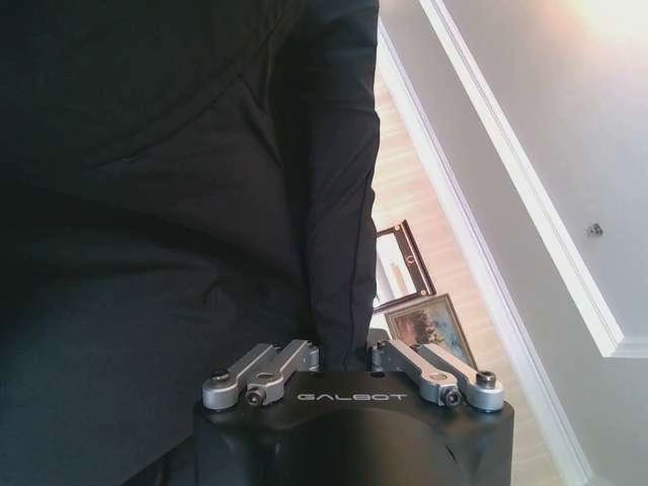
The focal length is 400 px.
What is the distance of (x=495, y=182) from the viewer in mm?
3148

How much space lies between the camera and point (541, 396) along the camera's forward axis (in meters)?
3.364

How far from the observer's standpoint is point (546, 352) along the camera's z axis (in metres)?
3.253

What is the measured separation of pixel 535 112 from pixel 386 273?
1775 millimetres

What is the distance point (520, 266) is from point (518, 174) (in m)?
0.796

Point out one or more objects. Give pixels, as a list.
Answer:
- black cloth (151, 203)

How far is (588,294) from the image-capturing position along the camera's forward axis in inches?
101.12

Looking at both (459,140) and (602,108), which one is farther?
(459,140)

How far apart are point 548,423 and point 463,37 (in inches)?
127.77

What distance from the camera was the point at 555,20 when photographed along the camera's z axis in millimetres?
2135

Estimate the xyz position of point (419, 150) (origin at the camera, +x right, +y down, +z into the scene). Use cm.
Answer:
(103.9, -98.3, 408.6)

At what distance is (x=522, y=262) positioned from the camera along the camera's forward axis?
10.281ft

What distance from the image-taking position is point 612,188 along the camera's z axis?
84.17 inches

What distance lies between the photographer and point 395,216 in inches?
154.31

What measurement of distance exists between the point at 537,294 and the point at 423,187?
1.467 meters

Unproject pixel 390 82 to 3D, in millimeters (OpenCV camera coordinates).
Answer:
(784, -1795, 4346)

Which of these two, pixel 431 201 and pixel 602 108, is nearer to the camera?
pixel 602 108

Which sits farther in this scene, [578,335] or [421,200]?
[421,200]
